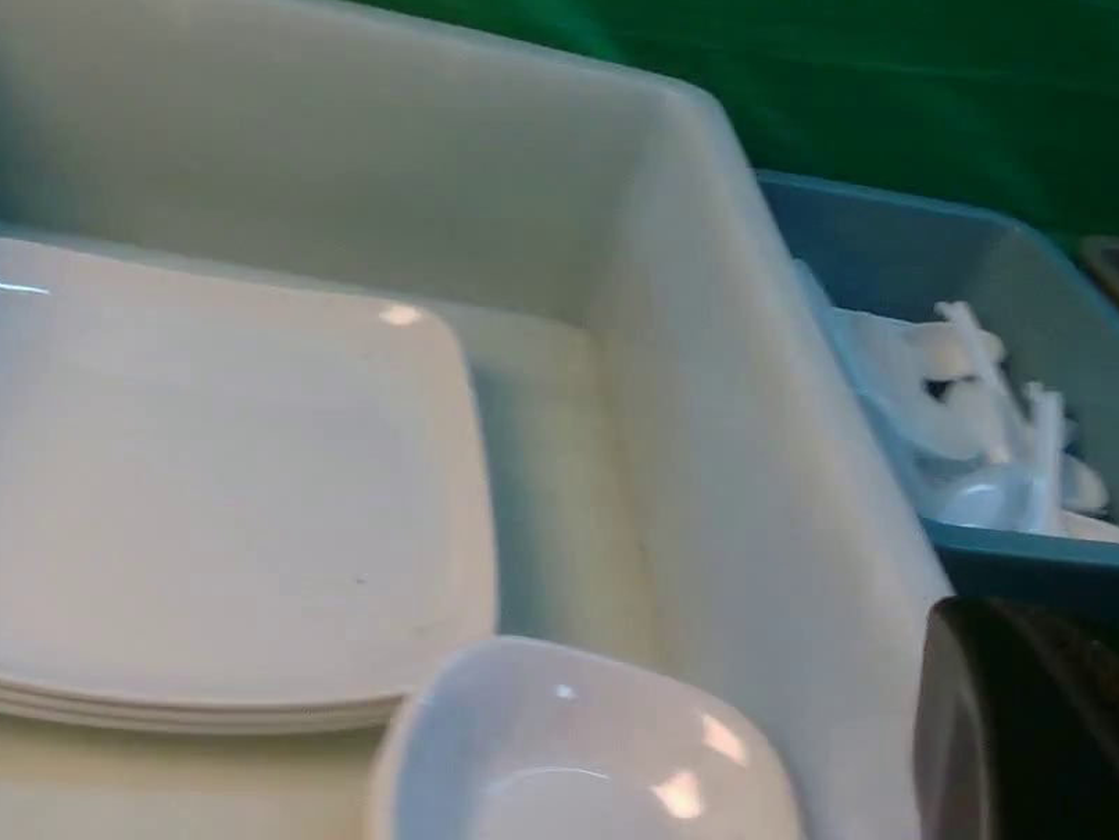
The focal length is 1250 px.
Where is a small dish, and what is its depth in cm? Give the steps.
Location: (554, 744)
Edges: (386, 738), (764, 738)
Apparent span = 764 - 386 = 378 px
Actual span ~ 12.1 cm
Distance from the camera = focal length * actual span / apparent span = 1250 * 12.1 / 378 = 40.0 cm
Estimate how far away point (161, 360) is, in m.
0.54
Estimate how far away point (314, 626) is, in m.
0.45
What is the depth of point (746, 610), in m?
0.45
